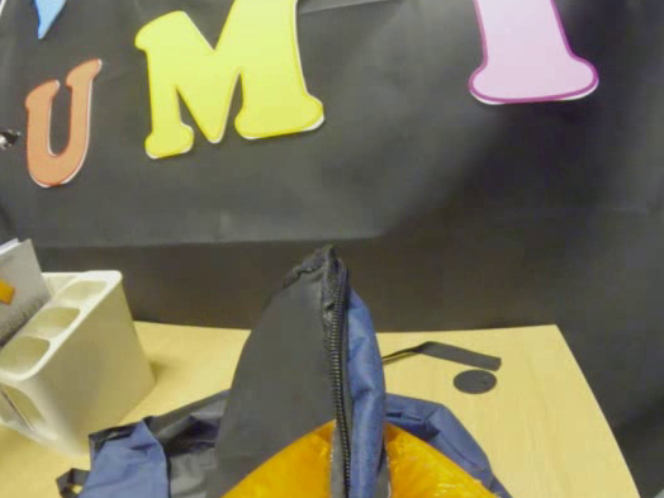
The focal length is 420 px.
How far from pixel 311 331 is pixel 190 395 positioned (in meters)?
0.46

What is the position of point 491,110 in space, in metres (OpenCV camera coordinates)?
(0.197, -0.201, 0.473)

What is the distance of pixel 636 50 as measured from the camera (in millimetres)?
373

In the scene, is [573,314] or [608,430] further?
[573,314]

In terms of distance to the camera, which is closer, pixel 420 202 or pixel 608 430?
pixel 608 430

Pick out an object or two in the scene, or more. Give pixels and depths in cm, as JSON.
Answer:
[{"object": "bookshelf", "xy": [85, 365], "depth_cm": 41.2}, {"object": "schoolbag", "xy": [312, 378], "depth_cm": 14.7}]

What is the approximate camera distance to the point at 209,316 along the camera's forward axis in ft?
2.46

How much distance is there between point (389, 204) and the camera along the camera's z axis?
0.56m

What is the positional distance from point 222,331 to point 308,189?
34.5cm

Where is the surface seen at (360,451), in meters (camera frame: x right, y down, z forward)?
(0.008, 0.068, 0.111)

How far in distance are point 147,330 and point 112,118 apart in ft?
1.65

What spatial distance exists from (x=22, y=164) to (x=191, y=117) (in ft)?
2.16

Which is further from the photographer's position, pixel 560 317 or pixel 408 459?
pixel 560 317

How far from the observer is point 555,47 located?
41.0 cm

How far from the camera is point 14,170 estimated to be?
0.91 meters

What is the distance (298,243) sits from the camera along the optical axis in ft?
2.05

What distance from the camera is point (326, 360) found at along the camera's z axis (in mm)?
146

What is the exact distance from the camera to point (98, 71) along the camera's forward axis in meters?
0.73
